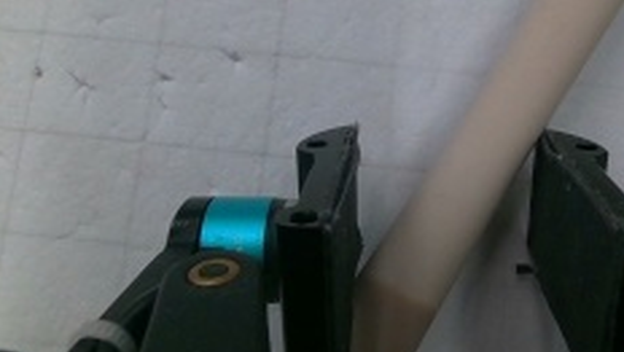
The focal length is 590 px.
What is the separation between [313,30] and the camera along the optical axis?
0.117 meters

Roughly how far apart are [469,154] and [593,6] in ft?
0.122

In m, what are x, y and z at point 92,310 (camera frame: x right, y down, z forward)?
(-0.040, 0.025, 0.117)

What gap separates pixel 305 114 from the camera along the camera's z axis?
115mm

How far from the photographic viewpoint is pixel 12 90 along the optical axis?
12.4 cm

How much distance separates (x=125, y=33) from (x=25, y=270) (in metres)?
0.049

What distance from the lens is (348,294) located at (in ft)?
0.272

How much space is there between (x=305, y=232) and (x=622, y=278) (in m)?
0.037

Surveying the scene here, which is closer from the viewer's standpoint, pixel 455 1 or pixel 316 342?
pixel 316 342

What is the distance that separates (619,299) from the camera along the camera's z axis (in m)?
0.065

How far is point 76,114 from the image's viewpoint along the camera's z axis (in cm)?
12.2

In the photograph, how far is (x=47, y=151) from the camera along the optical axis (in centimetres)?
12.2

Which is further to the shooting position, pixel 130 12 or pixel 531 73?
pixel 130 12

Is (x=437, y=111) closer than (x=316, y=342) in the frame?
No

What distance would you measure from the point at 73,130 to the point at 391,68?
0.064 meters

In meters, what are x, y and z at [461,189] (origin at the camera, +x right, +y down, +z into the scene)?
(0.027, 0.002, 0.101)

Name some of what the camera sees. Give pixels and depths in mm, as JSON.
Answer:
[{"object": "handle", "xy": [517, 95], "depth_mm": 101}]

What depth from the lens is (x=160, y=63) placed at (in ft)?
0.395
